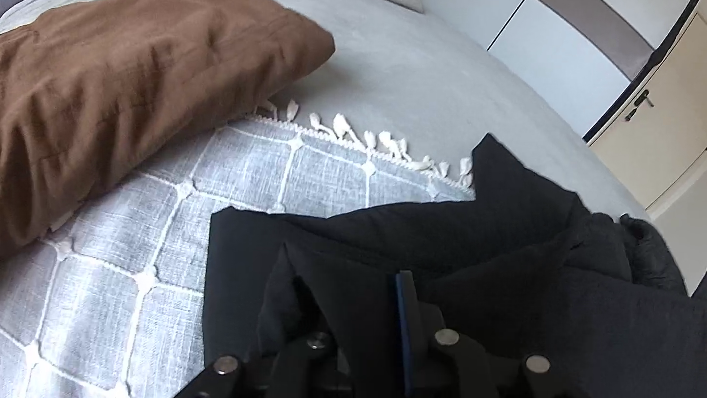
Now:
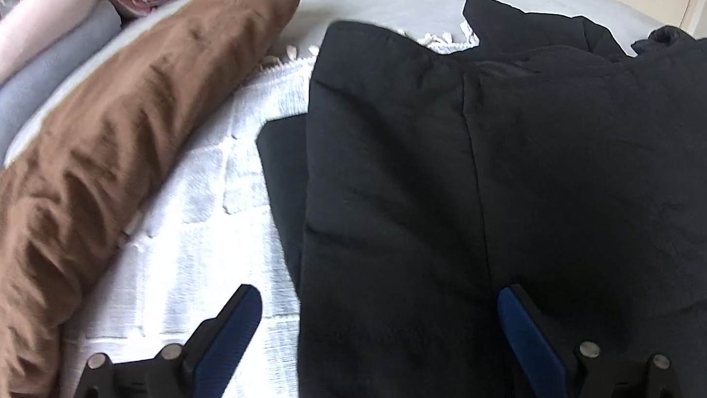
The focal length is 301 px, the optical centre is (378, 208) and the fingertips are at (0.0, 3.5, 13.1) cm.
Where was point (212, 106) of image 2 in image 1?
[188, 133]
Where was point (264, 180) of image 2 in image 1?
[206, 261]
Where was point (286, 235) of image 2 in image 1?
[210, 338]
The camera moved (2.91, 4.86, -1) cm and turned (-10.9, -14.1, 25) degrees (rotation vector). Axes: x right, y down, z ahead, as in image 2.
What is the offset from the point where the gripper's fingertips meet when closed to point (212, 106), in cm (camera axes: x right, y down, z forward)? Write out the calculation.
Same point in image 1: (188, 133)
Lens distortion: too large to triangulate
Estimated depth ≈ 20.8 cm
Right of the camera ≈ -13.5 cm
Down from the camera ≈ -8.3 cm
Offset = (right, down, depth) - fingertips = (-13.5, -8.3, 20.8) - (0.0, 3.5, 13.1) = (-13.5, -11.8, 7.7) cm
Between the fingers? no
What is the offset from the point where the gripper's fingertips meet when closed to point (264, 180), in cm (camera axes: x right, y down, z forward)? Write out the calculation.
Same point in image 1: (206, 261)
Lens distortion: too large to triangulate
Estimated depth ≈ 18.4 cm
Right of the camera ≈ -7.4 cm
Down from the camera ≈ -1.8 cm
Offset = (right, down, depth) - fingertips = (-7.4, -1.8, 18.4) - (0.0, 3.5, 13.1) = (-7.4, -5.3, 5.3) cm
Between the fingers? no
